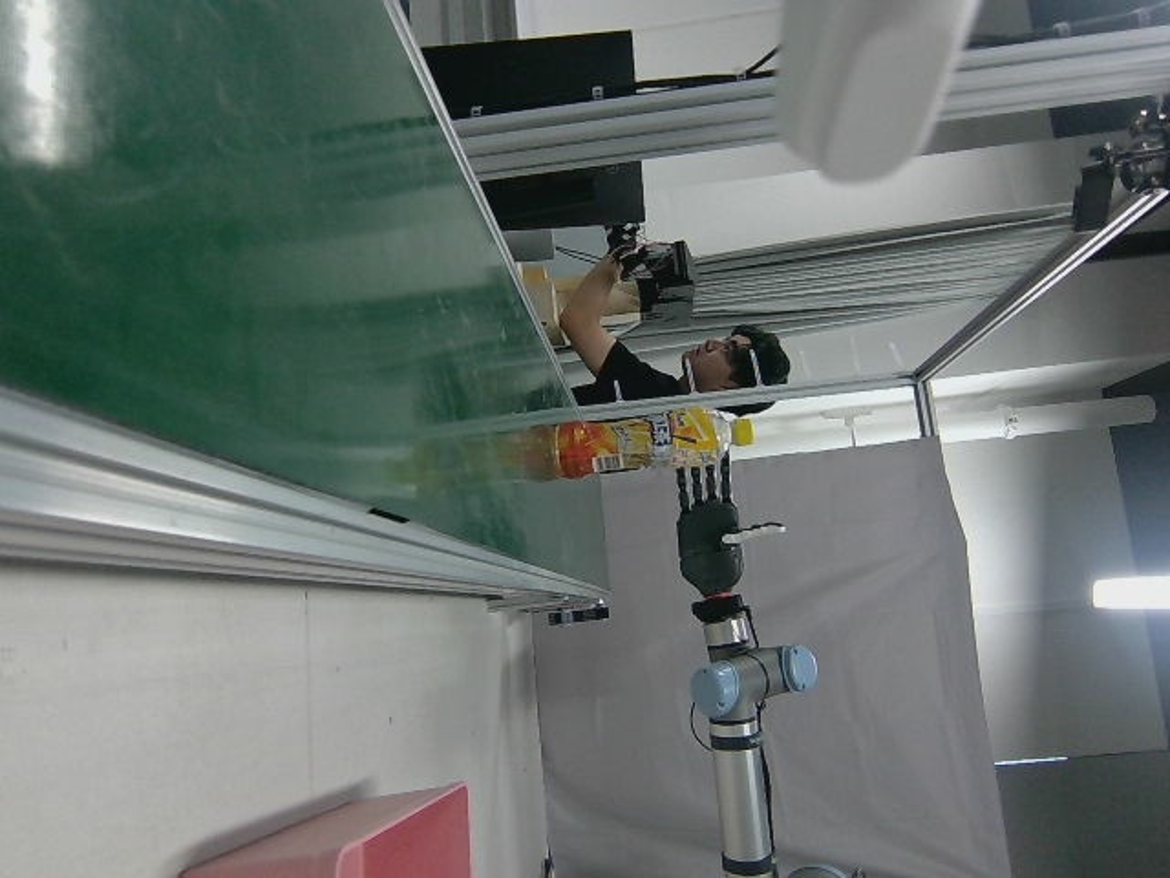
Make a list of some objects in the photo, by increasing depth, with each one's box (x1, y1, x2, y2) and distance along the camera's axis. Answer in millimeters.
plastic drink bottle: [554, 408, 753, 477], 1013 mm
gray curtain: [534, 441, 1009, 878], 1719 mm

